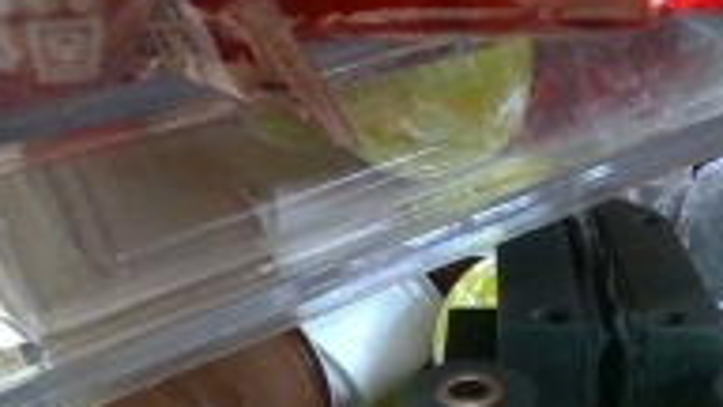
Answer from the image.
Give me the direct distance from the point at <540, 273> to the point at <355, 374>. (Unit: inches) Somewhere around 4.1 inches.
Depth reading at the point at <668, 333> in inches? Roughly 3.1 inches from the viewpoint.
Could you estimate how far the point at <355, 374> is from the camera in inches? Maybe 7.4 inches.
